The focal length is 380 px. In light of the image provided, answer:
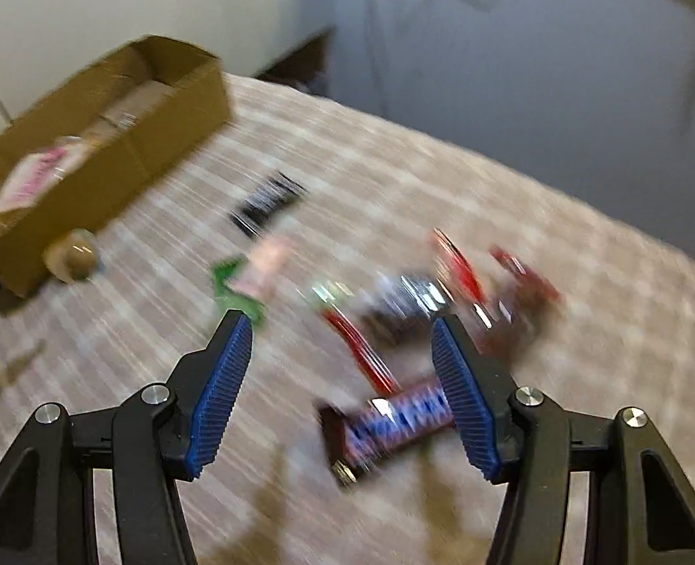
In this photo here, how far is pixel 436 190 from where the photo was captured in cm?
26.1

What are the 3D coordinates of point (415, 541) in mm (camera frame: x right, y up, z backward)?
(33, -129, -156)

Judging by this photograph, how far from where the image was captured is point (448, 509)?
16.3cm

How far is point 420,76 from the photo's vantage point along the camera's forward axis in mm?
667

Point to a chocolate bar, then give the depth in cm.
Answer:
(385,420), 17.2 cm

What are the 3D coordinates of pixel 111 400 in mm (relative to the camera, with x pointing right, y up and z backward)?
(-139, -76, -191)

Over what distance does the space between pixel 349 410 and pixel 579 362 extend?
13.5 cm

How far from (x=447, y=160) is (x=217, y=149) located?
189mm

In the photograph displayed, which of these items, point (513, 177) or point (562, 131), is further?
point (562, 131)

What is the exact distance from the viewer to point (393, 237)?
0.798 feet

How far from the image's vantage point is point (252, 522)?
161 millimetres

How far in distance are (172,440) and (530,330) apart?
17.1cm

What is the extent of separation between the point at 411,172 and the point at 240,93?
19.3 centimetres

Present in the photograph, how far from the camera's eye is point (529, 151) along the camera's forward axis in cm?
65.8

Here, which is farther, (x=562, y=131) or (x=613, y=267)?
(x=562, y=131)

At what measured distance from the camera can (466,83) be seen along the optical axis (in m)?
0.62

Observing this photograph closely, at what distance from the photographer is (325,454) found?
0.18 metres

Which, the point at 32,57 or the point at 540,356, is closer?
the point at 540,356
